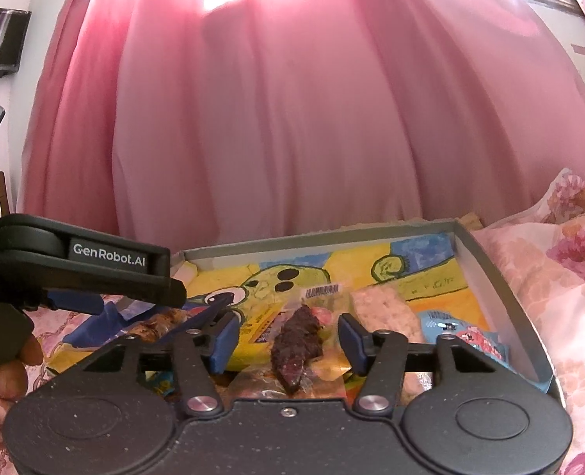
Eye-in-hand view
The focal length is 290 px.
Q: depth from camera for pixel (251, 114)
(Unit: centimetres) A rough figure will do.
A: 50 centimetres
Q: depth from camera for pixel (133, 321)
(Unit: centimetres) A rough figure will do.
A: 27 centimetres
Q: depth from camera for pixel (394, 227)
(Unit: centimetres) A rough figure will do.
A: 31 centimetres
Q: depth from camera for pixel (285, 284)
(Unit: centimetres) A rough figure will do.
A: 31 centimetres
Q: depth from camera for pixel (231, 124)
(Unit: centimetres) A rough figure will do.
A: 52 centimetres
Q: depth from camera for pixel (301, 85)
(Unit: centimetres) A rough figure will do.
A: 44 centimetres
